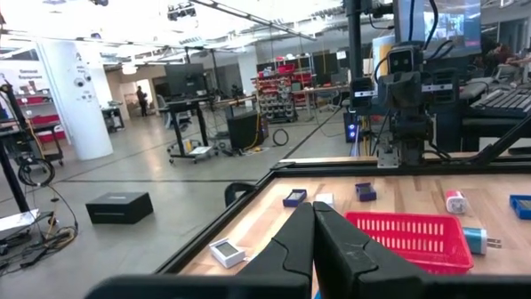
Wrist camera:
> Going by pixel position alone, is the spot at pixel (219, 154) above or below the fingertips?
above
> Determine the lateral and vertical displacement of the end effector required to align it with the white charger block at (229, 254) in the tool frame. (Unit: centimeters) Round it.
left: 10; down: 23
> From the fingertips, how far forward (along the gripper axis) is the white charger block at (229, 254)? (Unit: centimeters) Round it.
28
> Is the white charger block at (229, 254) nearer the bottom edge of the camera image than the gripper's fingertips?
yes
